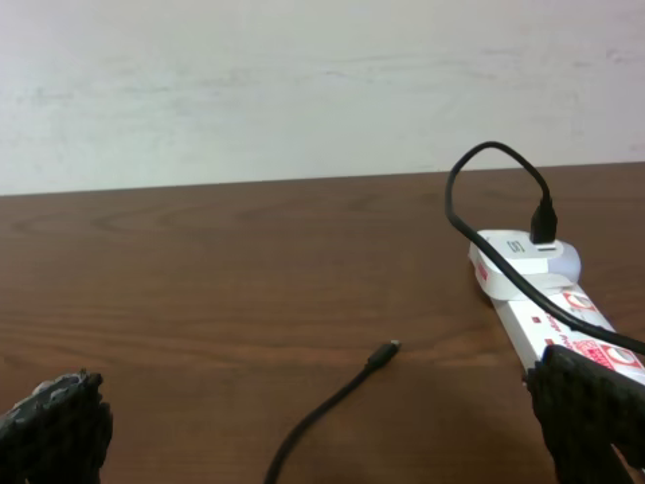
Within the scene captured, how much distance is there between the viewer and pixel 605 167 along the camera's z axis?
583mm

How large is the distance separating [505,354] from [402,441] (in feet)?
0.352

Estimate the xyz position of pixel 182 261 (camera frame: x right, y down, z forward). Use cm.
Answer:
(-14.7, 2.0, 44.9)

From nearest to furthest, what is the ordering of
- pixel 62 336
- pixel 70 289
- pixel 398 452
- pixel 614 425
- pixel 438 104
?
pixel 614 425 → pixel 398 452 → pixel 62 336 → pixel 70 289 → pixel 438 104

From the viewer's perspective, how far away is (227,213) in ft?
1.762

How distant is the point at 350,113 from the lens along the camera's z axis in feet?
1.866

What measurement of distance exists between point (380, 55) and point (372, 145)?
113mm

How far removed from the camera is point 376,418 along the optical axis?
0.916 ft

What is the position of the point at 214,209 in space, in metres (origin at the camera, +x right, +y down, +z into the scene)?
(-0.137, -0.042, 0.547)

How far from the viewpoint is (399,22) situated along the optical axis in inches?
20.23

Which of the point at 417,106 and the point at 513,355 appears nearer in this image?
the point at 513,355

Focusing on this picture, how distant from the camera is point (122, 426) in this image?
28.2 cm

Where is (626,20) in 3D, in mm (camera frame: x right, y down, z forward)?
(347, -253, 510)

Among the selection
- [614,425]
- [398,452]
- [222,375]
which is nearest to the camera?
[614,425]

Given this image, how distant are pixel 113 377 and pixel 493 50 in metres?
0.533

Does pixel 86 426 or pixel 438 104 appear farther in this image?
pixel 438 104

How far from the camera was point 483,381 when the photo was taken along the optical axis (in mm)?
300

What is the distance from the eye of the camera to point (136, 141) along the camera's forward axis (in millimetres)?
596

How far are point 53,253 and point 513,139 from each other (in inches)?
23.09

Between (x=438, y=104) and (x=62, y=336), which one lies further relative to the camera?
(x=438, y=104)

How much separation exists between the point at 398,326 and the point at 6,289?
15.29 inches

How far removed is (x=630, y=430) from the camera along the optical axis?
0.227 ft

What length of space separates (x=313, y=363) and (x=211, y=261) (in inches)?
7.07
